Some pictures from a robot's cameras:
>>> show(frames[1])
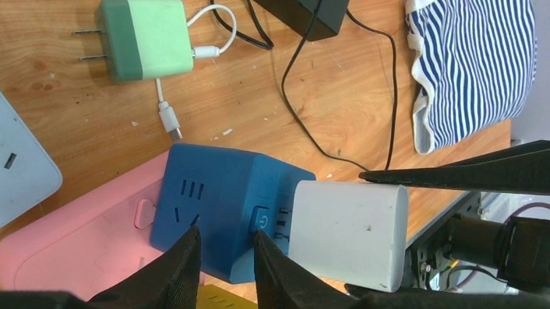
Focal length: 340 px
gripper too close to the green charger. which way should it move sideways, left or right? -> right
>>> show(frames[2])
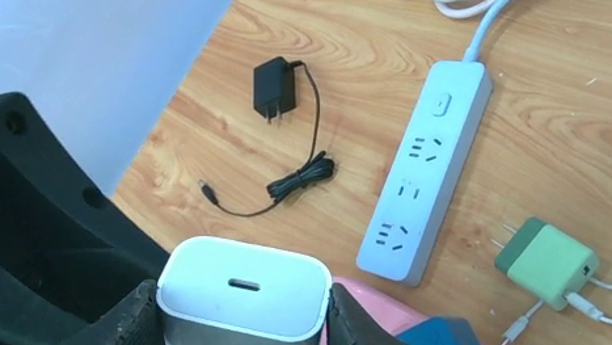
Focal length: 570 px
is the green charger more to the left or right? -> right
